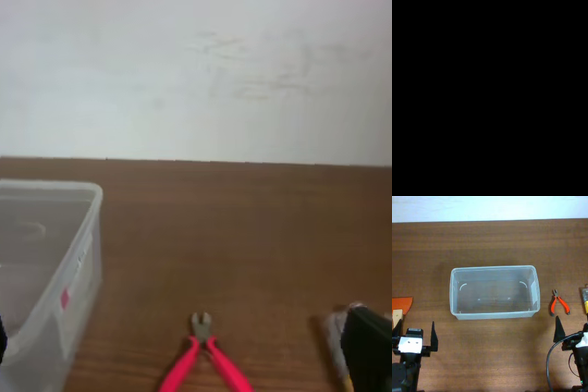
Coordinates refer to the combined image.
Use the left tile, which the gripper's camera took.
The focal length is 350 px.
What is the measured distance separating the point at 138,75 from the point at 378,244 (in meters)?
0.419

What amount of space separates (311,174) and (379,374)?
0.535 m

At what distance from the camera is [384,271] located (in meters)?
0.384

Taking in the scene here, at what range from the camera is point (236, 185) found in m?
0.555

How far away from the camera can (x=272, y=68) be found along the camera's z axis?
1.830 feet

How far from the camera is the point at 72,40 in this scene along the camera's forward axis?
54.1 centimetres

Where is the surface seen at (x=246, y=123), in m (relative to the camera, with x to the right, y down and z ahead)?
(0.084, -0.122, 0.600)

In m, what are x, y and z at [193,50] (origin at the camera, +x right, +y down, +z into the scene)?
(-0.005, -0.225, 0.547)

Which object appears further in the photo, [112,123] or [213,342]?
[112,123]

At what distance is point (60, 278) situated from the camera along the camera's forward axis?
0.216 m

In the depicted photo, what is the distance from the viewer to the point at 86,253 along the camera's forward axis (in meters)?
0.275

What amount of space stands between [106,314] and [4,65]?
18.33 inches

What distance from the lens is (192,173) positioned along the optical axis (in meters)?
0.586

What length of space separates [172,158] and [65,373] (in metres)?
0.424

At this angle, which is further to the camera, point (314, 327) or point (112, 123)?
point (112, 123)

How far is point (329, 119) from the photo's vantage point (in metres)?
0.595

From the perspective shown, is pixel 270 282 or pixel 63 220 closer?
pixel 63 220

